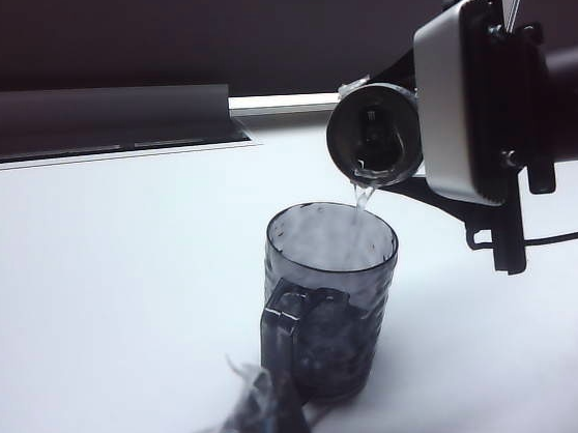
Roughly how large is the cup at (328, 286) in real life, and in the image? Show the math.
Real size ≈ 11.8 cm
Edges: (322, 399), (334, 203)
Size in the image = √((334 - 322)² + (399 - 203)²) = 196 px
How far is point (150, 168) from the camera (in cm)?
54.4
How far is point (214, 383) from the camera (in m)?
0.286
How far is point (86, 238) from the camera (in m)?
0.408
